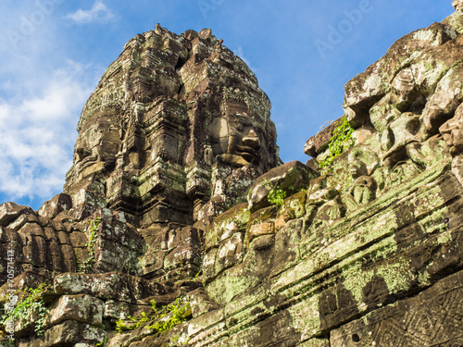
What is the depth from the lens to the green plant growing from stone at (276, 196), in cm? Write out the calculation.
Opposite edges: (267, 197), (286, 197)
True size across the view ≈ 21.1 cm
Size in the image = 286 - 267 = 19 px
Focal length ≈ 540 px
Distance = focal length × true size / size in the image = 540 × 21.1 / 19 = 599.7 cm
